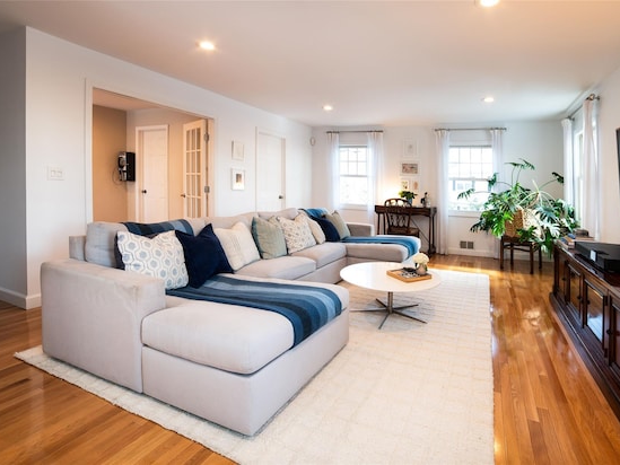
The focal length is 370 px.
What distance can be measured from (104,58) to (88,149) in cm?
92

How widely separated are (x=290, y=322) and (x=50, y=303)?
5.14ft

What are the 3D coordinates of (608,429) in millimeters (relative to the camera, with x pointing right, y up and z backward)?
(1420, -938, -1722)

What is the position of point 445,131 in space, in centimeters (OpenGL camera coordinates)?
(244, 182, -661)

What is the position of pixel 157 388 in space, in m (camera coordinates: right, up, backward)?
(-0.77, -0.79, -1.91)

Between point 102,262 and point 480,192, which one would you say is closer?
point 102,262

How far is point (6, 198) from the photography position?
11.4 feet

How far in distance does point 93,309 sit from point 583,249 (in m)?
3.43

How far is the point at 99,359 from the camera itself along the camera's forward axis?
2.11 m

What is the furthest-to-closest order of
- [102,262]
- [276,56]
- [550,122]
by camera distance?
1. [550,122]
2. [276,56]
3. [102,262]

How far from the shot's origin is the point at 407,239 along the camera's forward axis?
4.95 m

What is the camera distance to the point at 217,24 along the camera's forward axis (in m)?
2.90

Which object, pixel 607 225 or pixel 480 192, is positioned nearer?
pixel 607 225

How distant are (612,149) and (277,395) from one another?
3900mm

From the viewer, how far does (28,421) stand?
179 centimetres

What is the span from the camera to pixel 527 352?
2562mm

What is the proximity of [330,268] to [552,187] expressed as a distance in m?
4.42

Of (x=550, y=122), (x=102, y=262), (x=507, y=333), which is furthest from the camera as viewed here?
(x=550, y=122)

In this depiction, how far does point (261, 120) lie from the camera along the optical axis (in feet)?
19.8

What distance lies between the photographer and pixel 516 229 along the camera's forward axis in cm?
526

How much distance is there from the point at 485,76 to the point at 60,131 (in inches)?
167

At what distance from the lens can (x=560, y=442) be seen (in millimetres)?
1624

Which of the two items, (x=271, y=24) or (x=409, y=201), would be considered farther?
(x=409, y=201)
